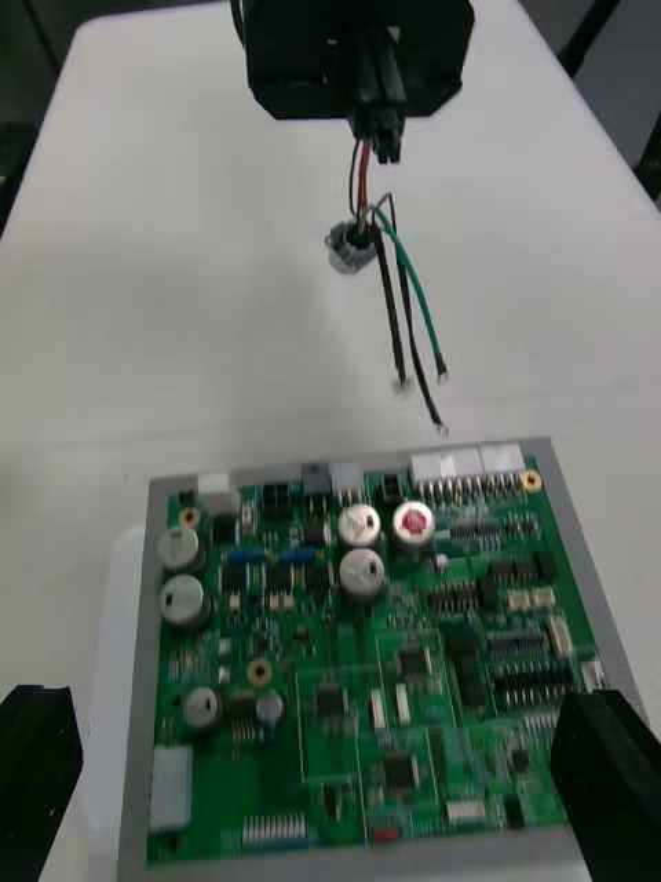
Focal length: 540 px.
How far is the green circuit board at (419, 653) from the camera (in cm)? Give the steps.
Actual size ≈ 16.9 cm
Edge pixels: (158, 676), (593, 638)
Apparent size = √((593 − 158)² + (676 − 638)²) = 437 px
Depth = focal length × actual size ÷ apparent size = 540 × 16.9 ÷ 437 = 20.9 cm
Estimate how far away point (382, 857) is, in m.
0.179
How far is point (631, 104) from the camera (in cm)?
204.0
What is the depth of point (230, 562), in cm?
23.3
